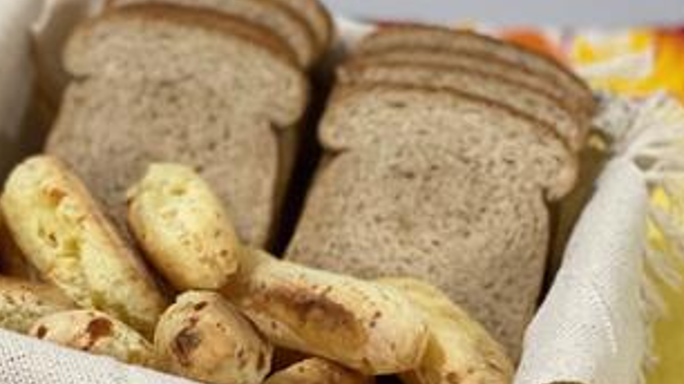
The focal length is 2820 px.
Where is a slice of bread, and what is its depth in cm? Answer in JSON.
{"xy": [434, 222], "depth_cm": 117.8}
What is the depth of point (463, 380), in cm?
107.2
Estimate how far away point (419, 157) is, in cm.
119.6
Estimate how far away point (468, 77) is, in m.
1.22
